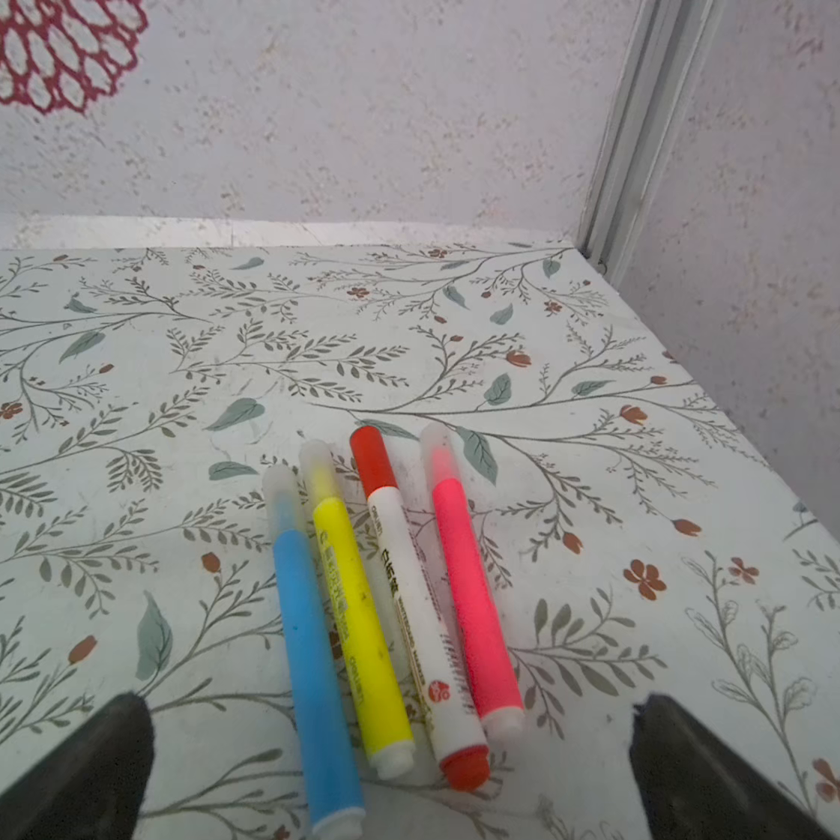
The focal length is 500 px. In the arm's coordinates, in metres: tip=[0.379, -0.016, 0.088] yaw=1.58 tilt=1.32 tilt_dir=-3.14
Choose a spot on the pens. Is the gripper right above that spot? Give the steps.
Pens: pixel (417, 612)
Where the gripper would land: (382, 839)
Offset right in the image ≈ 0.012 m
Offset up in the image ≈ 0.059 m
Image right, in the arm's axes = (cos(yaw), sin(yaw)) = (cos(1.58), sin(1.58)) = (-0.009, 1.000)
Image up, in the arm's axes = (-sin(yaw), cos(yaw)) = (-1.000, -0.009)
Move = offset right × image right + offset up × image up = 0.012 × (-0.009, 1.000) + 0.059 × (-1.000, -0.009) = (-0.059, 0.011) m
Target = tip + move = (0.379, -0.016) + (-0.059, 0.011) = (0.320, -0.005) m
Distance to move = √((-0.059)² + 0.011²) = 0.060 m
Lined up (within 0.02 m)? 0.060 ≥ 0.02, so no
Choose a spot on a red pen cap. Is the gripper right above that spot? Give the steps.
Red pen cap: pixel (372, 458)
Where the gripper would land: (382, 839)
Offset right in the image ≈ -0.006 m
Offset up in the image ≈ 0.130 m
Image right, in the arm's axes = (cos(yaw), sin(yaw)) = (cos(1.58), sin(1.58)) = (-0.009, 1.000)
Image up, in the arm's axes = (-sin(yaw), cos(yaw)) = (-1.000, -0.009)
Move = offset right × image right + offset up × image up = -0.006 × (-0.009, 1.000) + 0.130 × (-1.000, -0.009) = (-0.130, -0.007) m
Target = tip + move = (0.379, -0.016) + (-0.130, -0.007) = (0.249, -0.023) m
Distance to move = √((-0.130)² + (-0.007)²) = 0.130 m
Lined up (within 0.02 m)? 0.130 ≥ 0.02, so no
